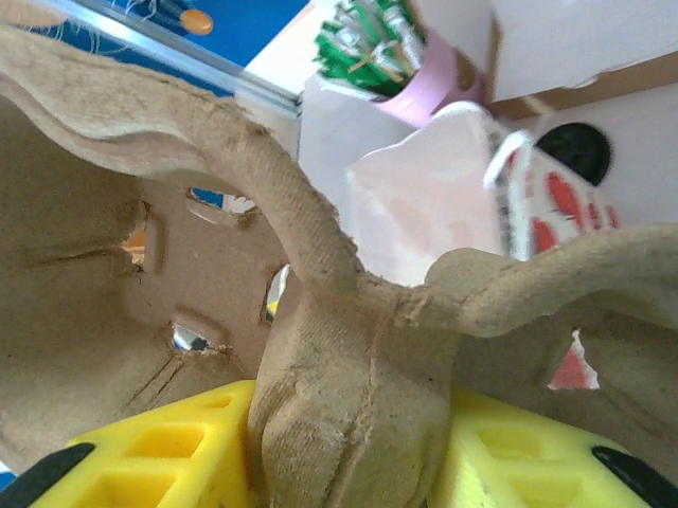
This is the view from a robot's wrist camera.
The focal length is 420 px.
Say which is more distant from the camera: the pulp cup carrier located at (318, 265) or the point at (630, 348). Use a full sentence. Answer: In this photo, of the pulp cup carrier located at (318, 265) and the point at (630, 348), the more distant one is the point at (630, 348).
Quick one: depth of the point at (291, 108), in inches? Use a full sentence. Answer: Along the camera's viewing axis, the point at (291, 108) is 40 inches out.
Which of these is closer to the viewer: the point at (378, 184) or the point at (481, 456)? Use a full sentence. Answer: The point at (378, 184) and the point at (481, 456) differ in depth, and the closer of them is the point at (481, 456).
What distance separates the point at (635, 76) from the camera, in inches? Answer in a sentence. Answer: The camera's distance to the point at (635, 76) comes out to 16 inches.
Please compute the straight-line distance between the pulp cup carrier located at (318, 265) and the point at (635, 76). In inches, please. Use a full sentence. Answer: Going straight from the pulp cup carrier located at (318, 265) to the point at (635, 76) covers 19 inches.
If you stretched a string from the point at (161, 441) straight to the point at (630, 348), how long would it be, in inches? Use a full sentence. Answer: The actual distance between the point at (161, 441) and the point at (630, 348) is close to 4 inches.
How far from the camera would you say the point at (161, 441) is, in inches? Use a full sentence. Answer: The range from the camera to the point at (161, 441) is 3 inches.
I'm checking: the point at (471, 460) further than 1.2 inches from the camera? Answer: Yep
